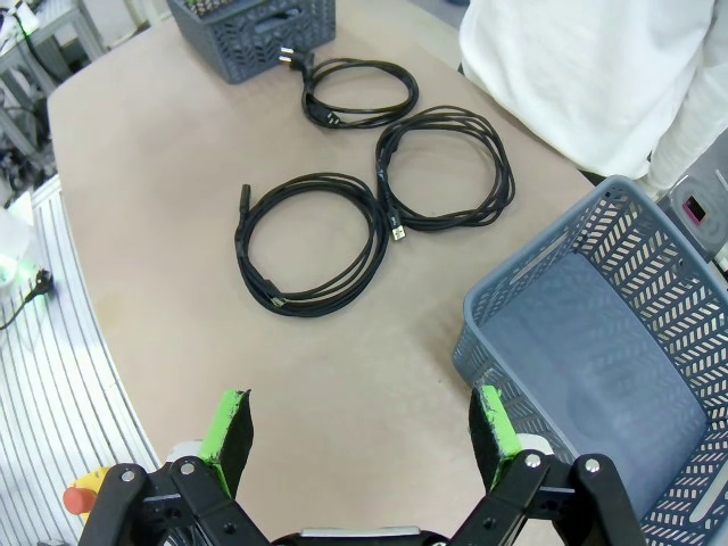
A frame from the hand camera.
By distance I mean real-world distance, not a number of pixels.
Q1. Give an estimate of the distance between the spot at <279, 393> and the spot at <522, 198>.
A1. I'd say 0.351 meters.

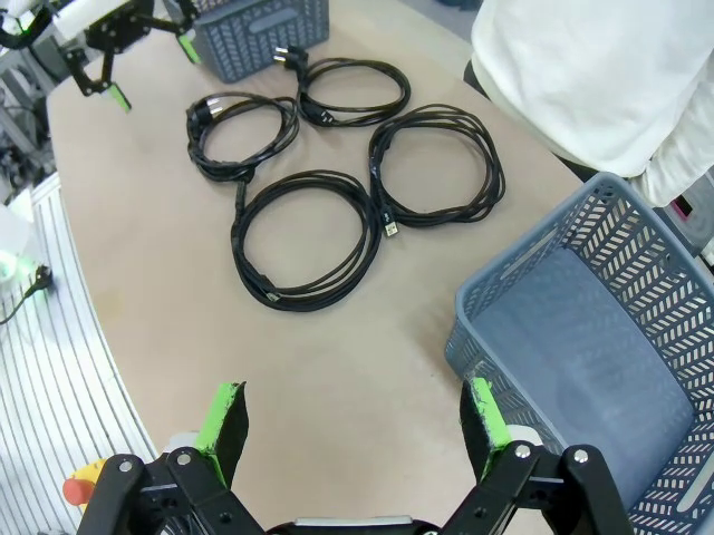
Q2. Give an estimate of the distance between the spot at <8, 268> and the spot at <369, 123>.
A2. I'd say 0.733 meters.

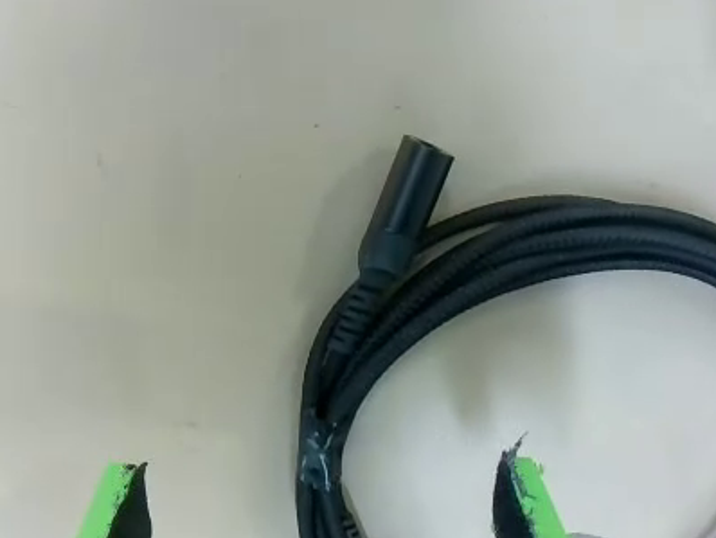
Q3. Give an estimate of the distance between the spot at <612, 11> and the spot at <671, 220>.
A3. I'd say 0.056 meters.

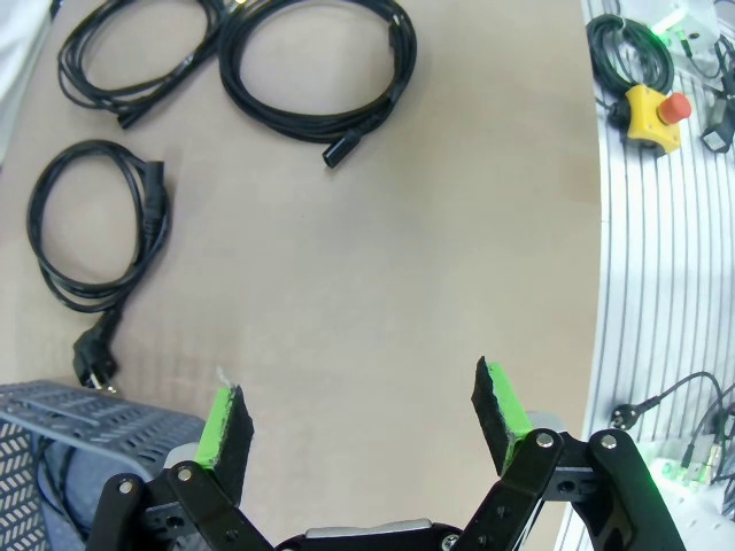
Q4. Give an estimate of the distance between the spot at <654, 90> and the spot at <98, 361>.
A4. I'd say 0.753 meters.

